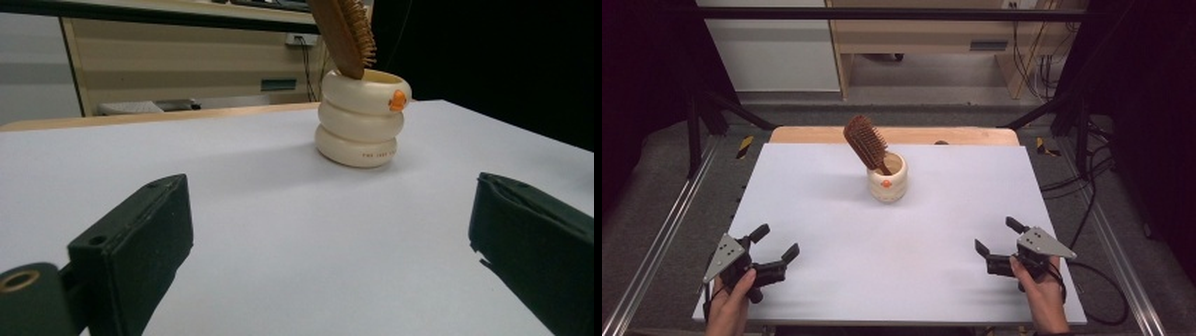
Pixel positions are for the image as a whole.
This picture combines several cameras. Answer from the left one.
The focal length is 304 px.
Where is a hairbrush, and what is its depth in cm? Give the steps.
Location: (343, 33)
Opposite edges: (326, 43), (369, 23)
Span in the image = sqrt((369 - 326)**2 + (43 - 23)**2) = 47 px
True span ~ 4.4 cm
Distance from the camera = focal length * true span / span in the image = 304 * 4.4 / 47 = 28.5 cm
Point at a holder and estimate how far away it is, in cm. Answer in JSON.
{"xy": [362, 119], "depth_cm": 32.4}
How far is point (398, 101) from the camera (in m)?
0.310
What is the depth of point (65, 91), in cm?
115.2
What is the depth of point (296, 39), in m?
1.542
